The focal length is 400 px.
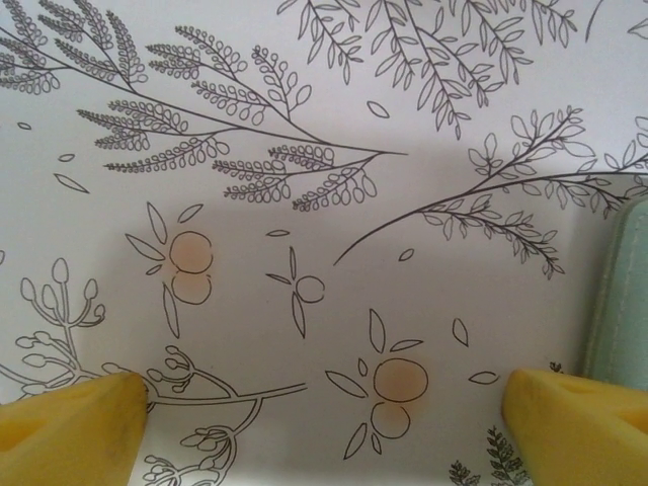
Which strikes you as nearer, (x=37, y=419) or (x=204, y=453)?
(x=37, y=419)

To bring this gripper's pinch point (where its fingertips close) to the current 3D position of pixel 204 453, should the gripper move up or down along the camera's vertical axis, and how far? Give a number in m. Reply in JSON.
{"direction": "down", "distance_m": 0.017}

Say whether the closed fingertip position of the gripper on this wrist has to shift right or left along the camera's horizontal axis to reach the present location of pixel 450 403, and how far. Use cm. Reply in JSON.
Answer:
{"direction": "right", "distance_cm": 2.7}

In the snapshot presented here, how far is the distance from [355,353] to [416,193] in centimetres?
4.0

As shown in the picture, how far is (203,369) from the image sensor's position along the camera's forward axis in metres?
0.10

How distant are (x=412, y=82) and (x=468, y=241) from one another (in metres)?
0.04

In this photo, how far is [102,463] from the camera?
77mm

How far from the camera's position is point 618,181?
8.9 centimetres

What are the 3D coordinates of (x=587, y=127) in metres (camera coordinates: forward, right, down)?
(0.089, 0.059, -0.026)

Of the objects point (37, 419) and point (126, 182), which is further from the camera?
point (126, 182)

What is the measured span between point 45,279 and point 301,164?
0.07 m

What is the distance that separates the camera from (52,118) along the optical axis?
93 mm

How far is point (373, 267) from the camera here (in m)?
0.09

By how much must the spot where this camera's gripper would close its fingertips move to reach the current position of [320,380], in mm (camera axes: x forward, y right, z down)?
(0, -3, -2)

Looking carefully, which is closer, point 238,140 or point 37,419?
point 37,419

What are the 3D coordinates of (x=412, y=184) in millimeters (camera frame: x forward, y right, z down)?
(91, 20, -14)

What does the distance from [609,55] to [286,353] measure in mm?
100

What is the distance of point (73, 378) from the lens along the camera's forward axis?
0.315 ft

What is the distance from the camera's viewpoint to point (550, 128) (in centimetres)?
8.9

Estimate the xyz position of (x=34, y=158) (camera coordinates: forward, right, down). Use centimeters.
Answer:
(9.4, -7.0, -2.0)

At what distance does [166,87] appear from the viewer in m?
0.09

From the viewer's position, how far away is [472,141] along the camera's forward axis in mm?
90

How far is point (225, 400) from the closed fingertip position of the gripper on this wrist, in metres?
0.03

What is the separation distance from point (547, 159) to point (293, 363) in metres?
0.08

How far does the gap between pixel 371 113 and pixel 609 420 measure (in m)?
0.07
